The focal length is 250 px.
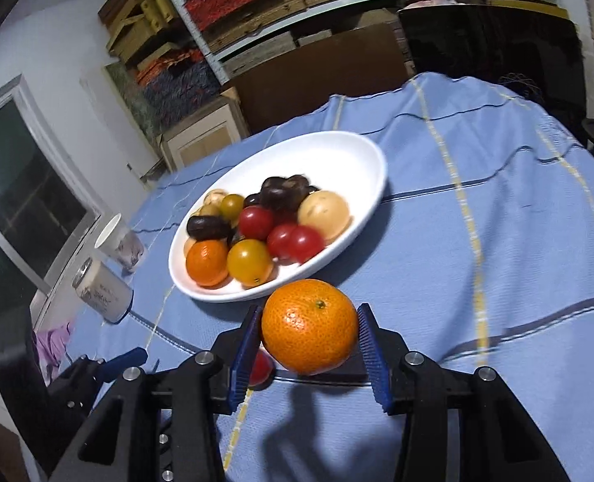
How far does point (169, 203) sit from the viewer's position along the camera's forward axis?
51.0 centimetres

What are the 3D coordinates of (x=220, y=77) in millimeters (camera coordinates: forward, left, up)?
(1116, 419, 873)

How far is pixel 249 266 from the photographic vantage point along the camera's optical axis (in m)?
0.194

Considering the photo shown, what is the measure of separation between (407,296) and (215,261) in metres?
0.160

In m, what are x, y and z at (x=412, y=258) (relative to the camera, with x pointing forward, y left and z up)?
(0.177, -0.087, -0.013)

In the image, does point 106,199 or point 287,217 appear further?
point 106,199

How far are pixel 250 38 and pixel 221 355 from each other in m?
1.339

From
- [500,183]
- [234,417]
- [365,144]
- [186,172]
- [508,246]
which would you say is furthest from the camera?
[186,172]

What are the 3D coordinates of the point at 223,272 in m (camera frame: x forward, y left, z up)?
(0.224, 0.067, -0.029)

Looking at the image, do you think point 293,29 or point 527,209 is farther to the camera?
point 293,29

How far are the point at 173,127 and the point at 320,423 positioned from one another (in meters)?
1.626

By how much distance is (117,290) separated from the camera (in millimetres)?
294

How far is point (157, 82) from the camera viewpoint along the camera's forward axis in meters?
1.214

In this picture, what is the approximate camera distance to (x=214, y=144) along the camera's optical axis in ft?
4.251

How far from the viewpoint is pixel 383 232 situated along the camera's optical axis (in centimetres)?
20.7

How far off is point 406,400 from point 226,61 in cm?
146.9

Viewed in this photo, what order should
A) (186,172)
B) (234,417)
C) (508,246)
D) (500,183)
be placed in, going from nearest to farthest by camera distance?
(508,246) → (234,417) → (500,183) → (186,172)

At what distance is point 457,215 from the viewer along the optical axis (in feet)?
0.596

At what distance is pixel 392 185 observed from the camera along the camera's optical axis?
240mm

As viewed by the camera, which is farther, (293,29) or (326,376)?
(293,29)

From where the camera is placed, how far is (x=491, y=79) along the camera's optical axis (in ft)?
2.202

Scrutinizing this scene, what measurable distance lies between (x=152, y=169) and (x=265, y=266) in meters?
1.608

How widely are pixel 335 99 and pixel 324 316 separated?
475mm
